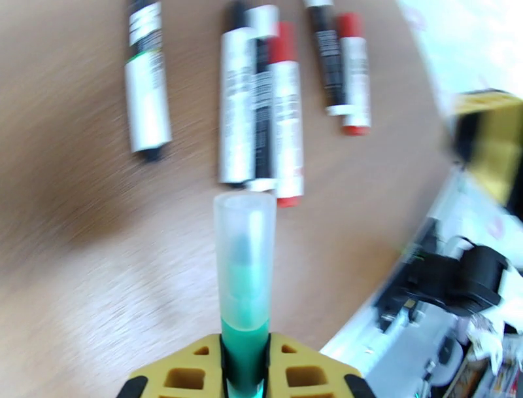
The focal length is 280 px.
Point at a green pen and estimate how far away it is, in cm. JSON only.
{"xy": [244, 215], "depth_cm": 6.1}
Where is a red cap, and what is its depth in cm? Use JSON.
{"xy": [282, 50], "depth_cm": 18.0}
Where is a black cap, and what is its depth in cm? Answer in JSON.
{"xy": [236, 16], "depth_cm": 16.2}
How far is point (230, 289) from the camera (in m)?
0.068
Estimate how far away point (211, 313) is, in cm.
18.4
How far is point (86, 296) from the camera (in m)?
0.140
